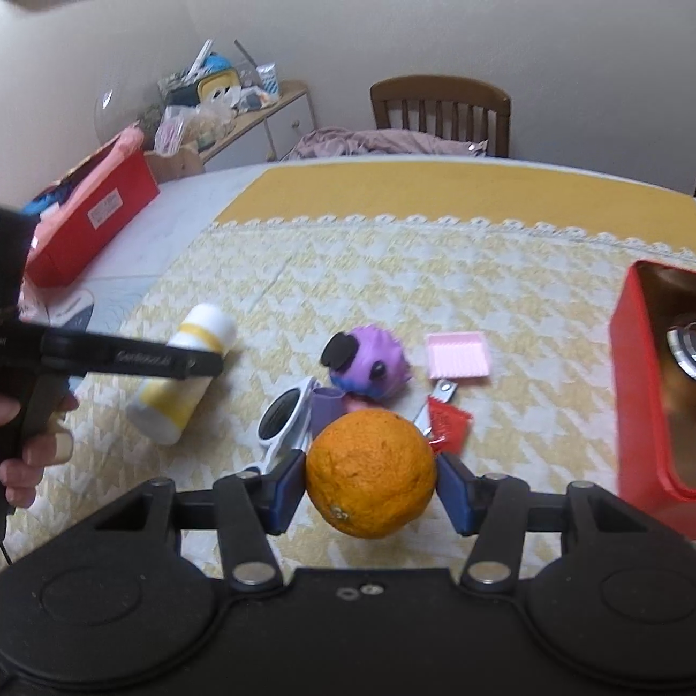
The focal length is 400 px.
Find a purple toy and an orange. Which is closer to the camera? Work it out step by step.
Purple toy: at (365, 361), depth ≈ 23.9 cm
Orange: at (371, 464), depth ≈ 12.4 cm
Comparison: 12.4 < 23.9
Closer to the camera: orange
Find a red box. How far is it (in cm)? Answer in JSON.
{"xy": [650, 484], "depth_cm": 15.8}
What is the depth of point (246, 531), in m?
0.069
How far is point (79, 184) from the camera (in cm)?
45.7
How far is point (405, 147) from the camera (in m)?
0.927
